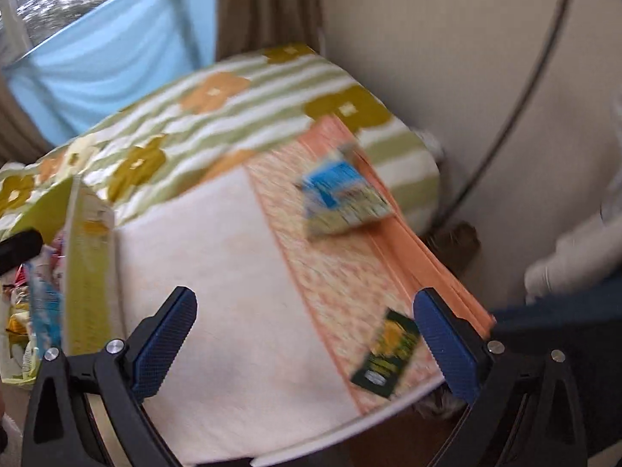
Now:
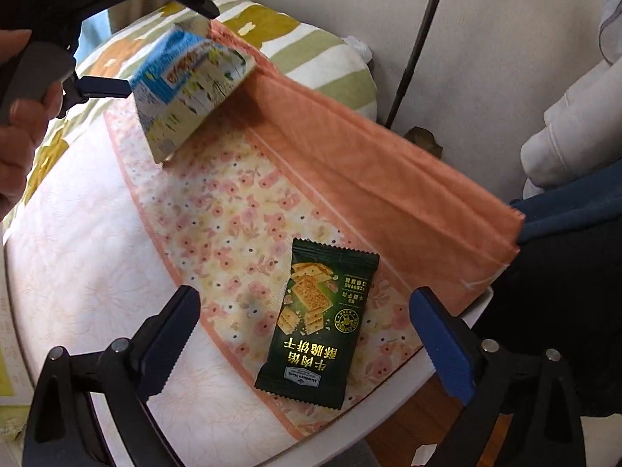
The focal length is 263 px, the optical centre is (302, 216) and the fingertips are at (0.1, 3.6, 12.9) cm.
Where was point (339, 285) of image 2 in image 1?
[404, 335]
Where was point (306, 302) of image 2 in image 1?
[387, 341]
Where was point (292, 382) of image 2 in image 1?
[369, 380]
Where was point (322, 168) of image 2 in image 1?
[409, 274]
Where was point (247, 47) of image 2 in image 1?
[376, 176]
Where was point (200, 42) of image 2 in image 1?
[360, 180]
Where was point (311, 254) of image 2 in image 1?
[394, 317]
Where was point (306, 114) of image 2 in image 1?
[410, 248]
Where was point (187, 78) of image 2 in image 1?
[349, 202]
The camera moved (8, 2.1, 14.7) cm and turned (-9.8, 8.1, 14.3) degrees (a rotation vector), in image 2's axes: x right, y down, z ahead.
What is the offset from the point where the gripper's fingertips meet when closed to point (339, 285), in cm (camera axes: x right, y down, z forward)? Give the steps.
Same point in image 1: (404, 335)
Lens distortion: too large to triangulate
Estimated depth ≈ 14.7 cm
Right of the camera ≈ 2.2 cm
Down from the camera ≈ 4.0 cm
Offset = (right, down, depth) − fingertips = (2.2, 4.0, 14.7) − (0.1, 3.6, 12.9) = (2.1, 0.4, 1.8) cm
Between the fingers? no
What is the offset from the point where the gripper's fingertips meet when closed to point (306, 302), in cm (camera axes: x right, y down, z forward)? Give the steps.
Same point in image 1: (387, 341)
Lens distortion: too large to triangulate
Estimated depth ≈ 14.5 cm
Right of the camera ≈ 0.2 cm
Down from the camera ≈ 4.9 cm
Offset = (right, down, depth) − fingertips = (0.2, 4.9, 14.5) − (0.1, 3.6, 12.9) = (0.1, 1.3, 1.6) cm
Between the fingers? maybe
